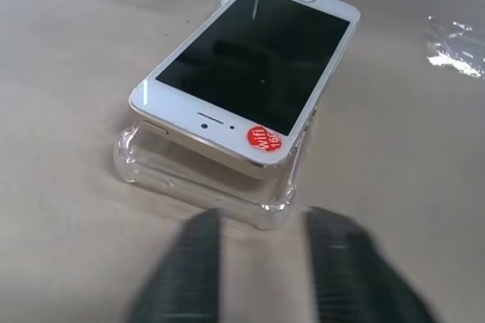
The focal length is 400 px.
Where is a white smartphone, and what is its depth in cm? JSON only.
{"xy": [234, 95], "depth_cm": 12.8}
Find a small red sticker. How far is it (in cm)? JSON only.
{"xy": [261, 138], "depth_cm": 11.8}
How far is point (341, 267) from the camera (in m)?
0.072
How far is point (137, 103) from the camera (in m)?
0.117
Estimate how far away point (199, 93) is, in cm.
12.5
